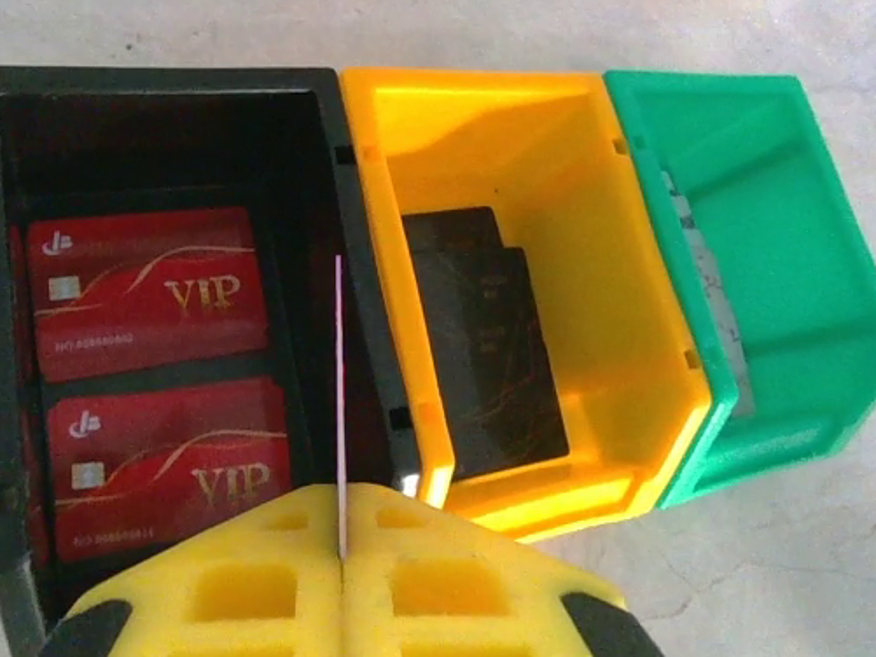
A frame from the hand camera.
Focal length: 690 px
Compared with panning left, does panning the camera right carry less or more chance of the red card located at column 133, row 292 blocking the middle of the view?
Less.
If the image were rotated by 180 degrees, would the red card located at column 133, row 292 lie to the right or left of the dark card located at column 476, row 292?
Right.
